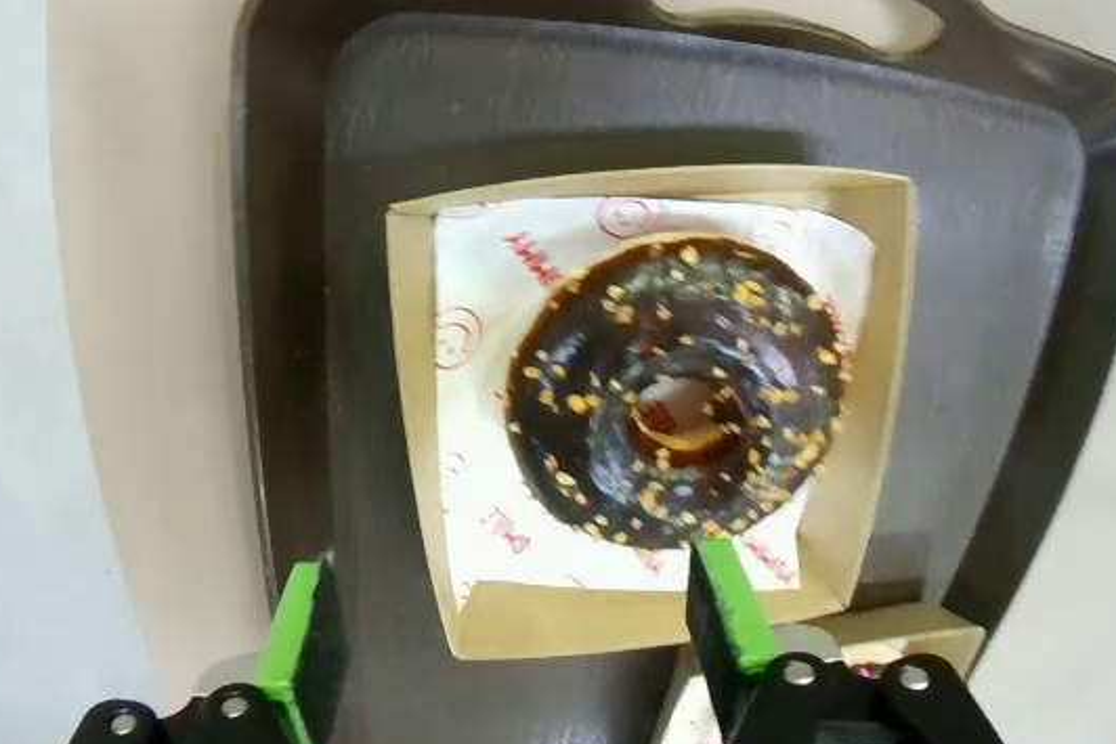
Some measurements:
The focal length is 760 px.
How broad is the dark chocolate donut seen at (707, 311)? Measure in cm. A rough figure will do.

approx. 9 cm

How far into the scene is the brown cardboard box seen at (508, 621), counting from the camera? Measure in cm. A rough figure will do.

approx. 23 cm

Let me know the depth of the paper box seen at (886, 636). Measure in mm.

approx. 249 mm

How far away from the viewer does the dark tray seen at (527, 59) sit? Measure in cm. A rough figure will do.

approx. 19 cm

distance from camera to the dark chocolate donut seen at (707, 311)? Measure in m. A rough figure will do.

approx. 0.18 m

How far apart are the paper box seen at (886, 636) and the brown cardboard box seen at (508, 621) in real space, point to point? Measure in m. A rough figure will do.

approx. 0.15 m

